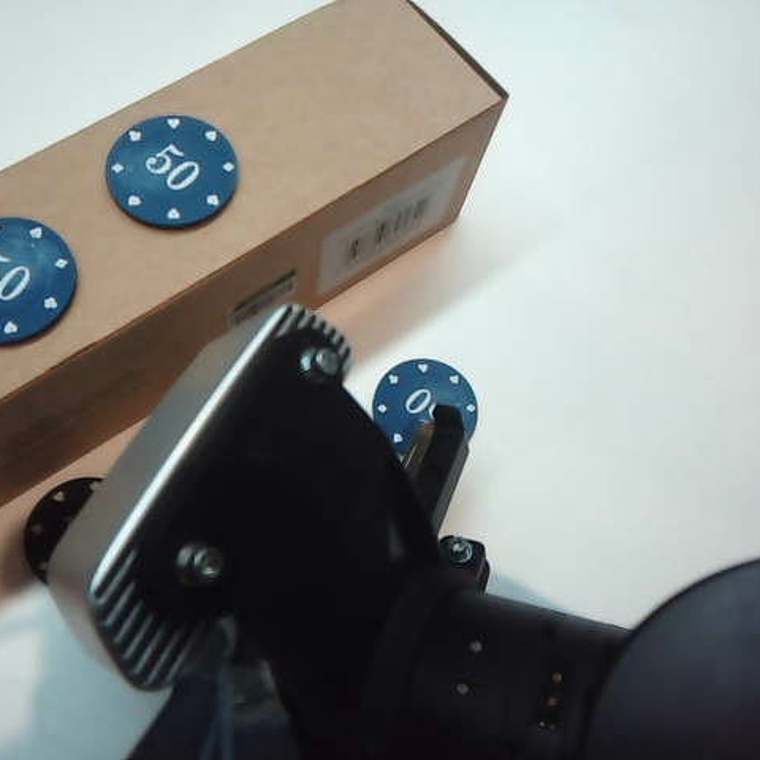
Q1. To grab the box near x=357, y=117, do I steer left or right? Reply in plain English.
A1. Pretty sure it's right.

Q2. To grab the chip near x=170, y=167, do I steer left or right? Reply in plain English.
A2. Pretty sure it's left.

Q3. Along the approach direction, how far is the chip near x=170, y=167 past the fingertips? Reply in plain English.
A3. 15.3 cm in the pointing direction.

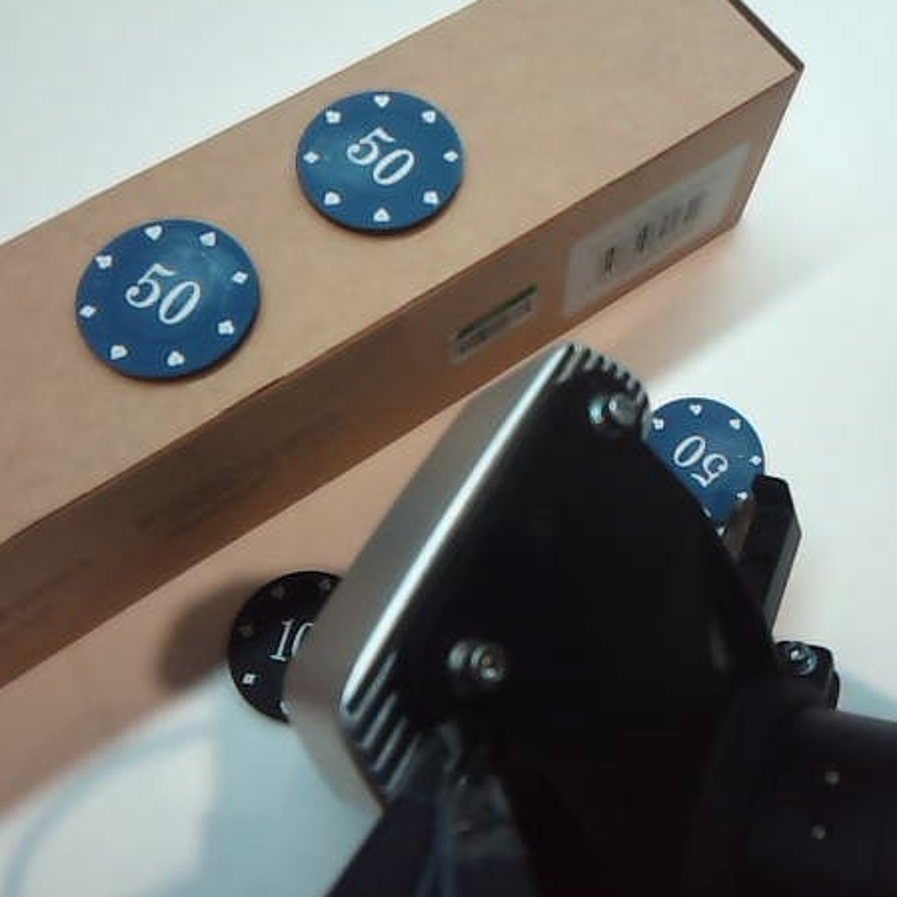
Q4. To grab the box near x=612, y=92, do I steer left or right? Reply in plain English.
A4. Pretty sure it's right.

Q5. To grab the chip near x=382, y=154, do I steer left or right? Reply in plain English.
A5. Pretty sure it's left.

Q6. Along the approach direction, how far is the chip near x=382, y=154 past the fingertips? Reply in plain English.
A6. 15.4 cm in the pointing direction.

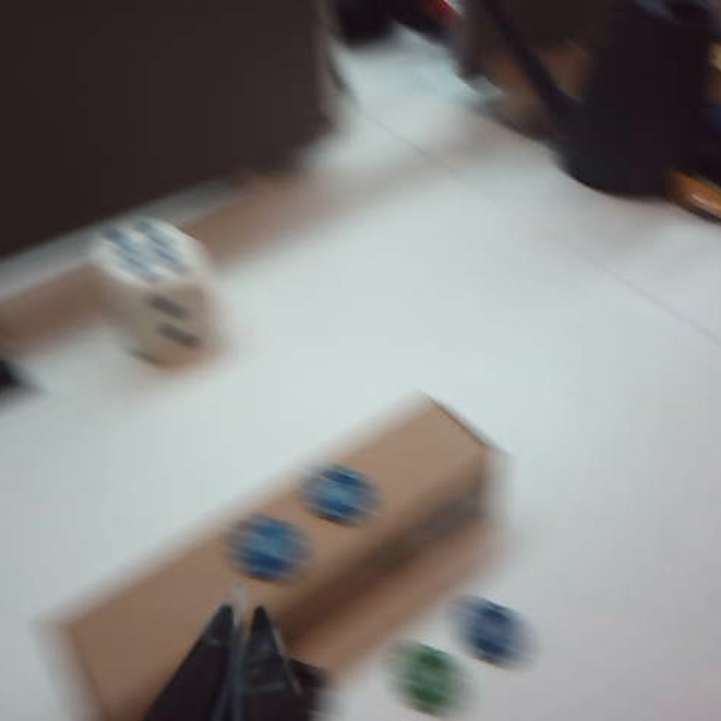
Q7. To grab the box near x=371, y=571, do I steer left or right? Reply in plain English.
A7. Pretty sure it's right.

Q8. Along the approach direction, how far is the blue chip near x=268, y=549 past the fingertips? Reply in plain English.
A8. 23.5 cm in the pointing direction.

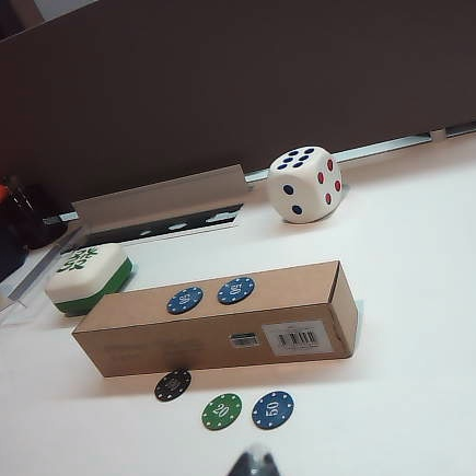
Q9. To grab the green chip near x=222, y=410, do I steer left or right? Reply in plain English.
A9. Pretty sure it's left.

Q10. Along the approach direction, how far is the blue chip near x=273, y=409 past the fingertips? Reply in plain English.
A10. 24.3 cm in the pointing direction.

